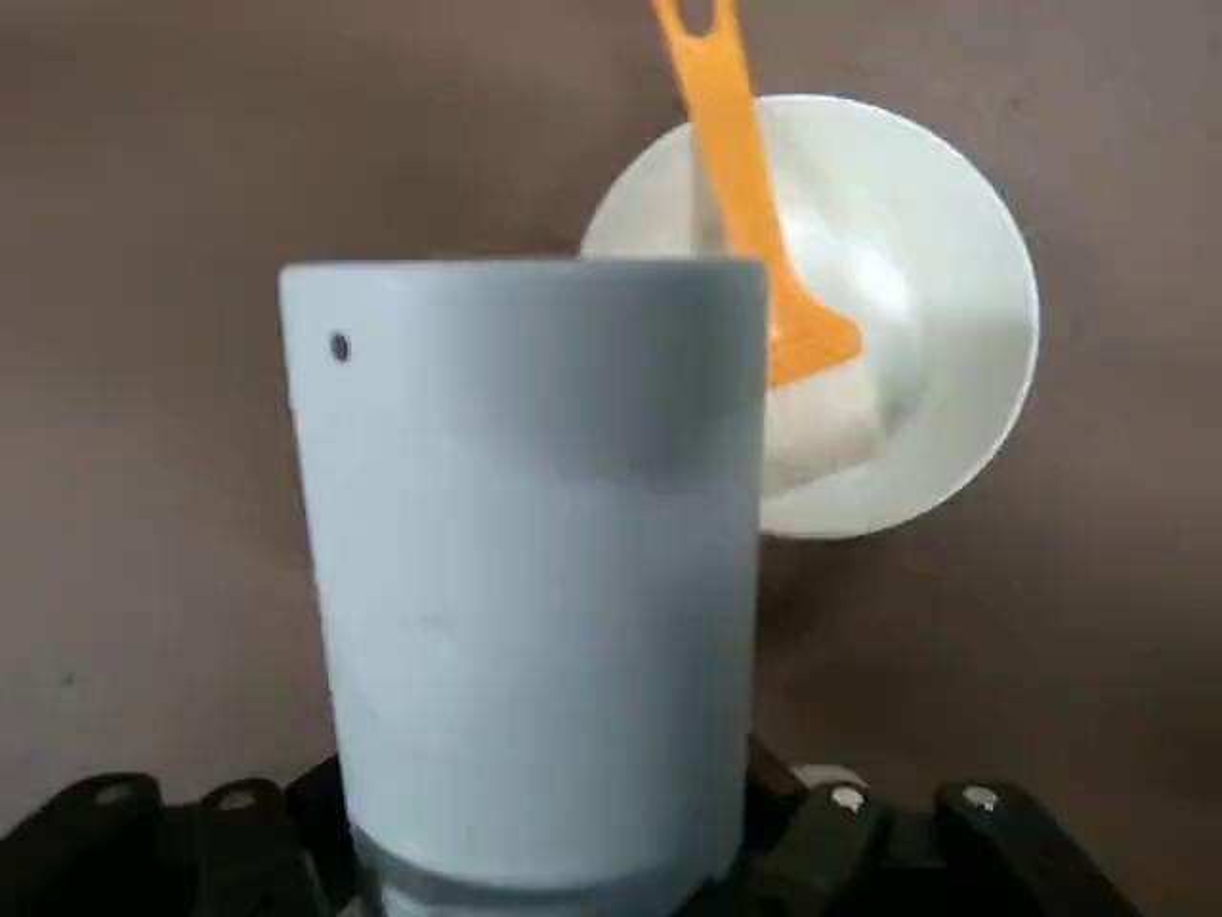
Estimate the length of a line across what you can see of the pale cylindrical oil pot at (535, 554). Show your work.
Real span ≈ 5.2 cm
Edge pixels: (318, 590), (755, 587)
Span in the image = √((755 − 318)² + (590 − 587)²) = 437 px
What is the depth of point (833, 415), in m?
0.220
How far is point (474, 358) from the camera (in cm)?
6.7
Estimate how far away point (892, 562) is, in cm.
22.5
